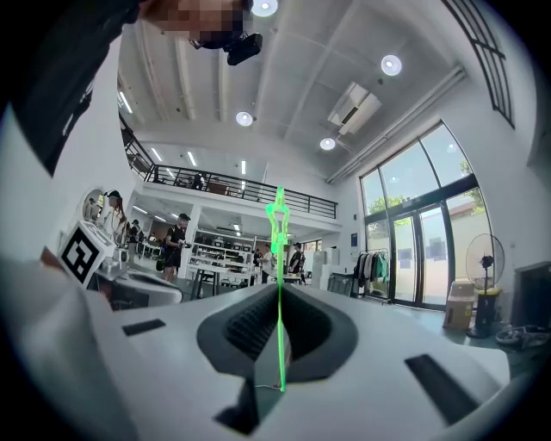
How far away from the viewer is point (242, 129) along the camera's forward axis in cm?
512.6

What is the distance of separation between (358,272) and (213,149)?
7.179 meters

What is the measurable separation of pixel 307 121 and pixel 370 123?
2.432 metres

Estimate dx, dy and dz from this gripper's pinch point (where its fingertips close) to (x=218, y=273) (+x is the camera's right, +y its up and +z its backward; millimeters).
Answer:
(-1329, -1155, -2416)

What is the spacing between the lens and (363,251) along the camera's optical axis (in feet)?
12.892

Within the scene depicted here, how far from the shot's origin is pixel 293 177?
5651 millimetres

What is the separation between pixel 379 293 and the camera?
10.373 ft

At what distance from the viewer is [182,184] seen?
183.53 inches

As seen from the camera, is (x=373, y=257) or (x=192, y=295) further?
(x=373, y=257)

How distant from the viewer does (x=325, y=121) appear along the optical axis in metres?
4.296

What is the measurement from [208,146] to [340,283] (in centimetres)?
740.1

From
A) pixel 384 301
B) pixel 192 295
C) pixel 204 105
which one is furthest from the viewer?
pixel 204 105

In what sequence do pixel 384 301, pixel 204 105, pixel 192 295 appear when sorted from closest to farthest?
pixel 192 295 → pixel 384 301 → pixel 204 105

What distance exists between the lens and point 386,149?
3364mm

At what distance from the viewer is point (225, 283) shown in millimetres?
3806

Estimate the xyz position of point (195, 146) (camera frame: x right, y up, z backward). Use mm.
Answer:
(-3722, 3095, -4670)

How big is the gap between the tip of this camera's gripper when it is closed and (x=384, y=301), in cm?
458.5

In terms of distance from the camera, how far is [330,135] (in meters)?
4.854

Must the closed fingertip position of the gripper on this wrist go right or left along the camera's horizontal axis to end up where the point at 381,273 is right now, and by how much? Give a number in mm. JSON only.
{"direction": "right", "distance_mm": 2742}

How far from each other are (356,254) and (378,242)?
0.837 m

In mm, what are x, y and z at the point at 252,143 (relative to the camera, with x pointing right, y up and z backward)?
(-1231, 3330, -5300)

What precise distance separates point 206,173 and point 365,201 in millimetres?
6319

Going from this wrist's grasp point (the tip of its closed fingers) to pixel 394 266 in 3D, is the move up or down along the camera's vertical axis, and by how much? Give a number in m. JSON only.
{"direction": "down", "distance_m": 1.352}

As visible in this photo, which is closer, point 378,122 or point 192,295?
point 192,295

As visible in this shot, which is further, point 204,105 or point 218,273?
point 204,105

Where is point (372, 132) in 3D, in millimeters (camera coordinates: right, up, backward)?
(3378, 3131, -3650)

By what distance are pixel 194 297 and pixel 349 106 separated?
19.720 ft
